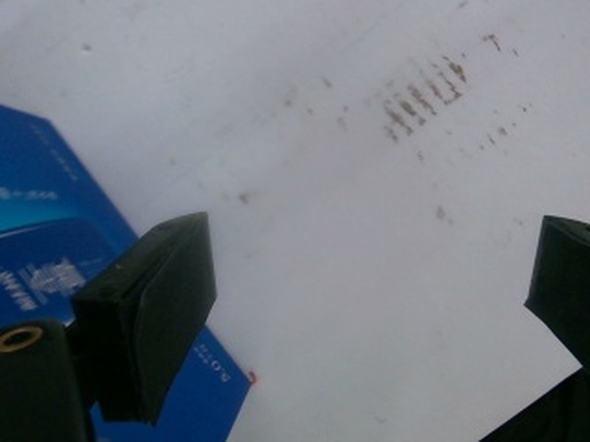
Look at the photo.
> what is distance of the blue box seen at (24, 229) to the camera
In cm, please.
21 centimetres
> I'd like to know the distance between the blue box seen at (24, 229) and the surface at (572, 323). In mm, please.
229 millimetres
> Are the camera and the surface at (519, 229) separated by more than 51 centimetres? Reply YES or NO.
NO
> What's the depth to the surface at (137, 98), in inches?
12 inches
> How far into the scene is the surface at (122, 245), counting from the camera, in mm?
277 millimetres
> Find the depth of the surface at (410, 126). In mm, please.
285 millimetres
